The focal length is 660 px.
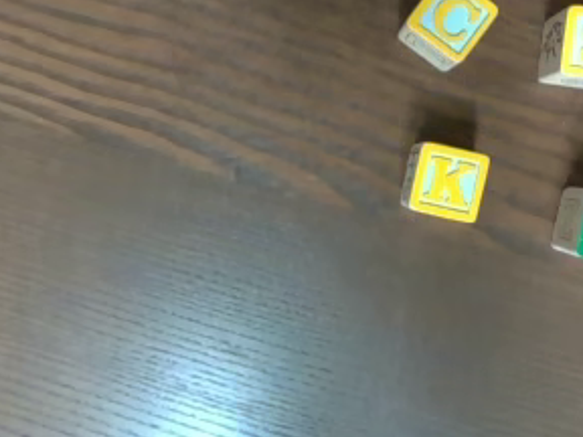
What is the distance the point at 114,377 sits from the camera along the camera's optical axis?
1.068 ft

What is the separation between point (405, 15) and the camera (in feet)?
1.012

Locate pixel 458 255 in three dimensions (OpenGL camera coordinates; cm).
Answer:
(8.1, -1.8, -31.6)

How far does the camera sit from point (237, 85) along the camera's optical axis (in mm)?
313

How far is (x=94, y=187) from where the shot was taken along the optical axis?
319 mm

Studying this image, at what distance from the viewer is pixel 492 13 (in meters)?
0.278

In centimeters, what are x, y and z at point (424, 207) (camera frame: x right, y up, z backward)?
(5.8, 0.5, -28.5)

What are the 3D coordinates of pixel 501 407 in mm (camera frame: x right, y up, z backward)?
(103, -92, -321)

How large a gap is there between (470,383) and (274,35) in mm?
193

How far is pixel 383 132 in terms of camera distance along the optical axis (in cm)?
31.3

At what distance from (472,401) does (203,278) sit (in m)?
0.144

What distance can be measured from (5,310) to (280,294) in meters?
0.135

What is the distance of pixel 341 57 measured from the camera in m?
0.311

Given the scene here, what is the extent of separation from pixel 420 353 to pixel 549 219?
9.0 centimetres

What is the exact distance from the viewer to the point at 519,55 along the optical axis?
0.308 metres

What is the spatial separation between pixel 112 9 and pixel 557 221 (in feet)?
0.774

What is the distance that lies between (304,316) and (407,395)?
0.064m

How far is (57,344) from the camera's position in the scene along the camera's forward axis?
0.325 meters
